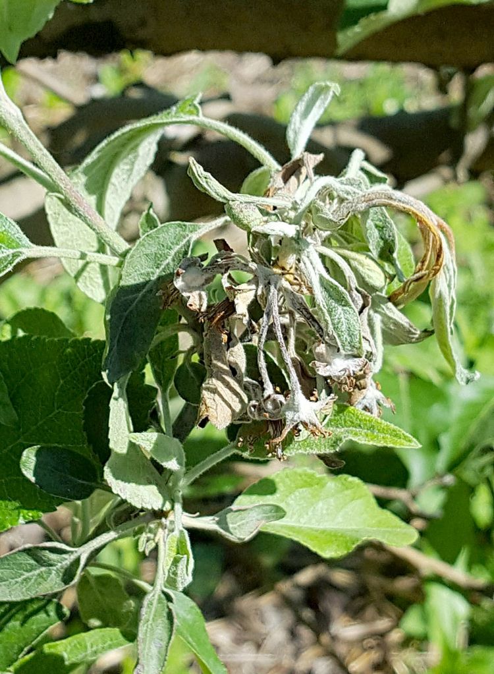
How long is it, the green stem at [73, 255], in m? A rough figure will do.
0.02 m
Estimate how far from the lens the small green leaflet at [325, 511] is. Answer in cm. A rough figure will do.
33 cm
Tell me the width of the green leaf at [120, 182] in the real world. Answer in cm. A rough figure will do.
3 cm
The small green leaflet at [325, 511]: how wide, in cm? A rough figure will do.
2 cm
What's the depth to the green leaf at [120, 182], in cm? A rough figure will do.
33 cm
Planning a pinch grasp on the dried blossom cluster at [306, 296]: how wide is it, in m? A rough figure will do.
0.07 m
